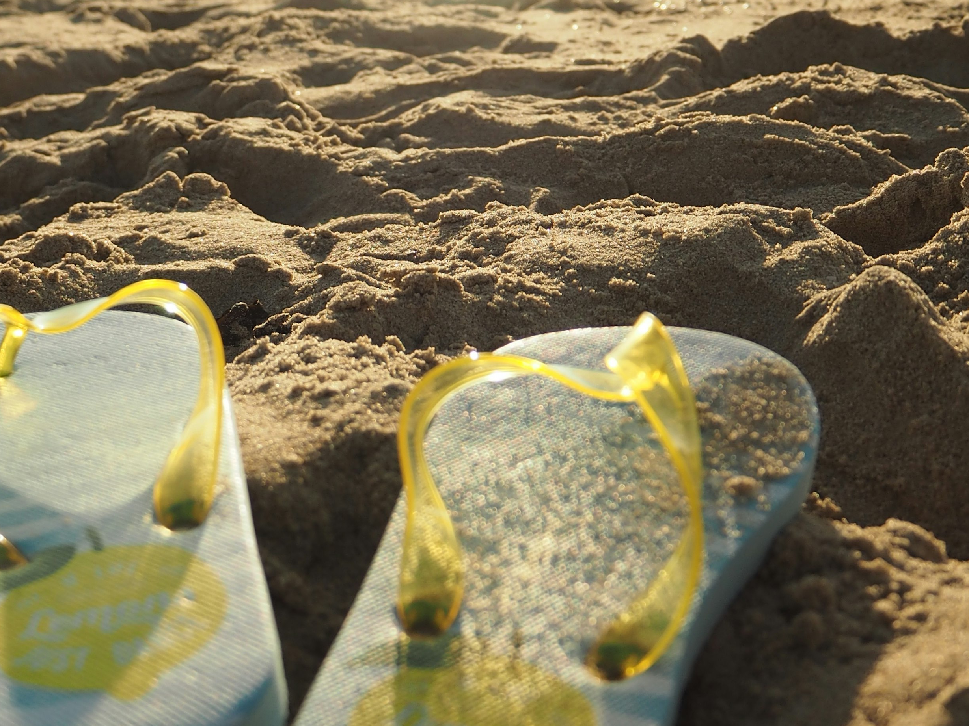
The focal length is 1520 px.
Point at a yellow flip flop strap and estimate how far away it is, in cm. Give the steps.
Pixel: (611, 381)
Opposite edges: (401, 570), (696, 425)
Size in the image = sqrt((696 - 401)^2 + (570 - 425)^2) = 329 px
True size ≈ 8.2 cm
Depth = focal length * true size / size in the image = 1520 * 8.2 / 329 = 37.9 cm
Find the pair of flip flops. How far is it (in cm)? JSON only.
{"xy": [434, 643], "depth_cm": 36.4}
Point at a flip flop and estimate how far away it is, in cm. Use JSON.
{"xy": [539, 625], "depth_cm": 36.6}
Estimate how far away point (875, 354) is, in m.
0.497
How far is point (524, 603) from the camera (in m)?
0.373
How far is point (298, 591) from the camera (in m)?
0.410
